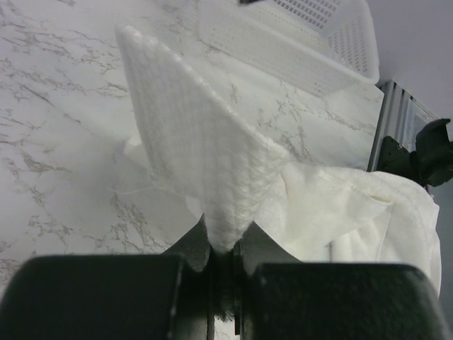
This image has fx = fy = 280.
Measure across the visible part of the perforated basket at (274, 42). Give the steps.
Real size ≈ 30.1 cm
Opposite edges: (218, 48), (376, 48)
Size in pixels = 376 − 218 = 158 px
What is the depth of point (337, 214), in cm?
41.1
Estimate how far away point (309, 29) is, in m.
0.63
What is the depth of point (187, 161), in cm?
8.9
